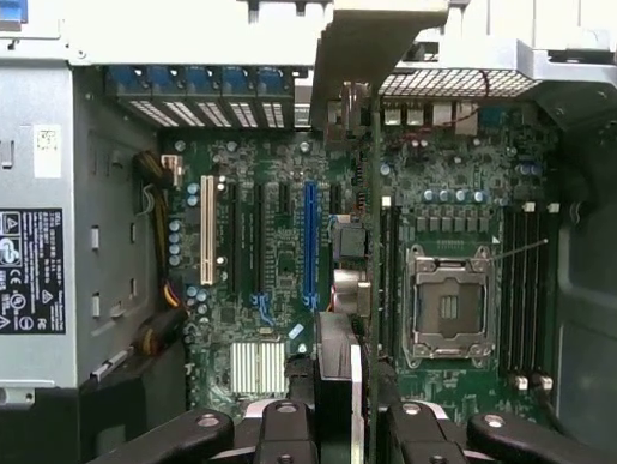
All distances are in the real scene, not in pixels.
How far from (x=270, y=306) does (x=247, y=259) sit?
0.042 metres

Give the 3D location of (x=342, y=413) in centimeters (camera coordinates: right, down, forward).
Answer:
(0.9, 4.7, 12.2)

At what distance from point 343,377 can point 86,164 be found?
0.195 meters

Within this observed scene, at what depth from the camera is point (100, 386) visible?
0.251 meters

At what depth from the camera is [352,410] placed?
0.400ft

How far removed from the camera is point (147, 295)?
35.5cm

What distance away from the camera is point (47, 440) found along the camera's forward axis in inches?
9.38

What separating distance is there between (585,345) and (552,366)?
0.045 meters

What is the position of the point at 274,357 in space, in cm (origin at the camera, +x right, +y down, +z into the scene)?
(-2.7, 10.2, 38.0)

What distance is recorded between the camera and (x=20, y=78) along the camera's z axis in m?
0.234

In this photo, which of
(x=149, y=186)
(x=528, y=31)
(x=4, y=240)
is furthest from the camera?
(x=528, y=31)

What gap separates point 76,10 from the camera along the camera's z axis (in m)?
0.391

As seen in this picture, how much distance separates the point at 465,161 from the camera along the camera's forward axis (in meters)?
0.383

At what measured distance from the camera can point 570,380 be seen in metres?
0.369

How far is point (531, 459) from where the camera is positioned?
9.4cm

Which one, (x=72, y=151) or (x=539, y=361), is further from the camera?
(x=539, y=361)

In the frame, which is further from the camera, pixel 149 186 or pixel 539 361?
pixel 539 361

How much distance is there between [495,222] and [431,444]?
1.057ft

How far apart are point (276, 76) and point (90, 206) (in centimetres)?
12.5

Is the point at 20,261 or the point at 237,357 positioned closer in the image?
the point at 20,261

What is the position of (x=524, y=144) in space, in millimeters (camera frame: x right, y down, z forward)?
(177, -72, 384)

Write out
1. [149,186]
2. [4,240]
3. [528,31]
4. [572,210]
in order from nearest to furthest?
[4,240] → [149,186] → [572,210] → [528,31]

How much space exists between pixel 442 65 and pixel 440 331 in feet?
0.742
